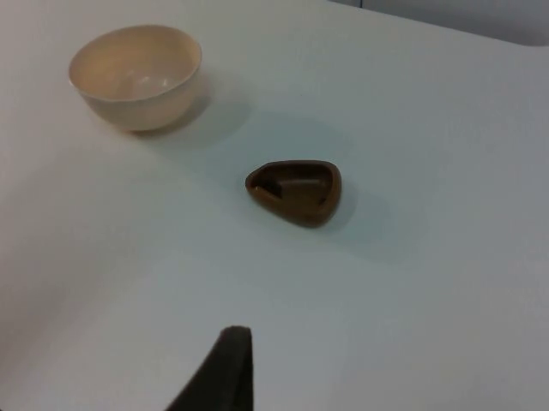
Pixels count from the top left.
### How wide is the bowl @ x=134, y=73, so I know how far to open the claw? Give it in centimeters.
Somewhere near 13.6 cm.

